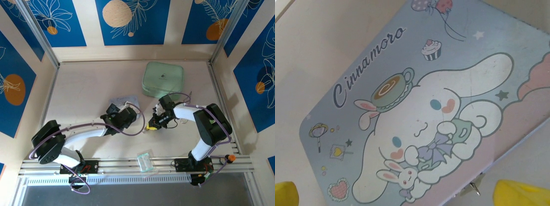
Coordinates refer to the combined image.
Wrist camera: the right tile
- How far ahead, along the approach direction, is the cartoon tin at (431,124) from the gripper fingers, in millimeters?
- 38 millimeters.
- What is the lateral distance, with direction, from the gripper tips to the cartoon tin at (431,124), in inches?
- Right: 0.9 inches.
